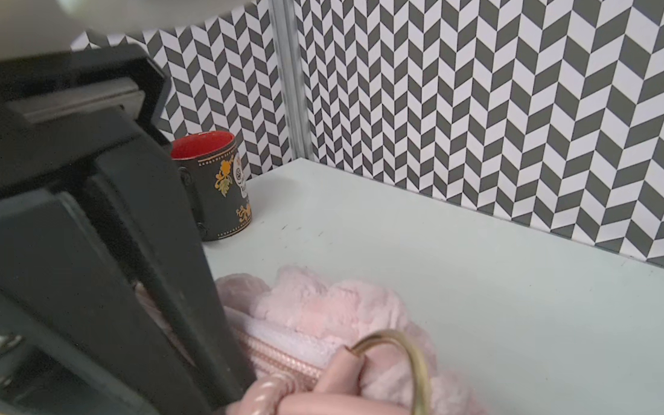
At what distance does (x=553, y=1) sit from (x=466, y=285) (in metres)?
0.252

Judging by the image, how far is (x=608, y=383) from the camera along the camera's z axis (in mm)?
304

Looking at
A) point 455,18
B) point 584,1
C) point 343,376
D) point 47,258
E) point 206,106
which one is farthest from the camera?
point 206,106

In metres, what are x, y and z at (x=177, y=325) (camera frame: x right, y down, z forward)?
(-0.035, 0.025, 0.087)

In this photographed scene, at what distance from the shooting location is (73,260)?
6.8 cm

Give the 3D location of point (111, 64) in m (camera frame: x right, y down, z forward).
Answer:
(-0.056, -0.033, 0.102)

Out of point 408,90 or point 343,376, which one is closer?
point 343,376

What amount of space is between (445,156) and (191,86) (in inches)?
15.00

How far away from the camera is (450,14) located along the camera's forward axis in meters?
0.498

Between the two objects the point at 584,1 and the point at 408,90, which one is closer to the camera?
the point at 584,1

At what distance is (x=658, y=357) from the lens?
326 mm

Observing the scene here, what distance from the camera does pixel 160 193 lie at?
0.299 ft

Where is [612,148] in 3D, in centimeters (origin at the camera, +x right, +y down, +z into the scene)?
(25.6, -4.6, 42.5)

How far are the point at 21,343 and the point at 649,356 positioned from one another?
402 mm

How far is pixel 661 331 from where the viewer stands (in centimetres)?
34.9

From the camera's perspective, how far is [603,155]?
1.416 ft

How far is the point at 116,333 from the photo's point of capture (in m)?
0.070

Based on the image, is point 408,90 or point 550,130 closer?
point 550,130

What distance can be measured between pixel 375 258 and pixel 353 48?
0.975ft

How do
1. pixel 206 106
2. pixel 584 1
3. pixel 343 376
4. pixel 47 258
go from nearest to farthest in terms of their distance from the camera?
1. pixel 47 258
2. pixel 343 376
3. pixel 584 1
4. pixel 206 106

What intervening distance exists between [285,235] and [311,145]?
0.870 ft

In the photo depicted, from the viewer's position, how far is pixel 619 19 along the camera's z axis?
0.398 meters

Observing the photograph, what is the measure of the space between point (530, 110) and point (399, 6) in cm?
19.3
